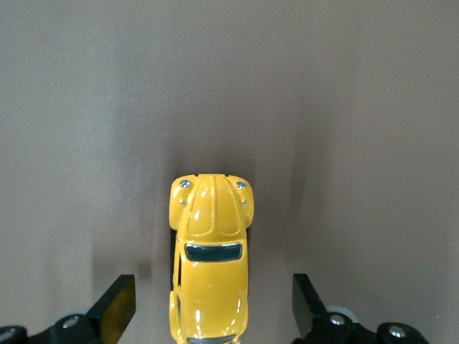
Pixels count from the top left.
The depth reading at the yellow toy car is 14 cm.
